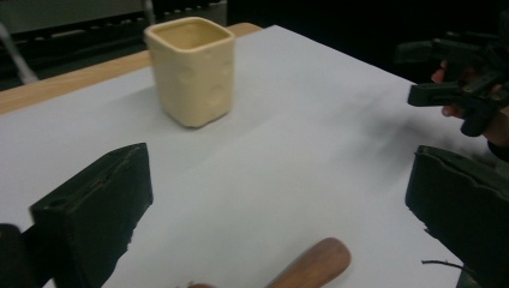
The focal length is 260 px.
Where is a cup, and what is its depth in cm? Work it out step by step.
Pixel: (191, 91)
Endpoints: (185, 17), (208, 121)
Apparent size = sqrt((208 - 185)**2 + (121 - 17)**2) = 107 px
Physical size ~ 13.4 cm
Distance = focal length * physical size / apparent size = 260 * 13.4 / 107 = 32.6 cm
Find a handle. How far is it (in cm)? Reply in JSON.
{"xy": [322, 263], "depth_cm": 21.6}
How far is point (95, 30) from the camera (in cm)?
191.3
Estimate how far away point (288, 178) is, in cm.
30.3
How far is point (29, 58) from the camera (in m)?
1.583
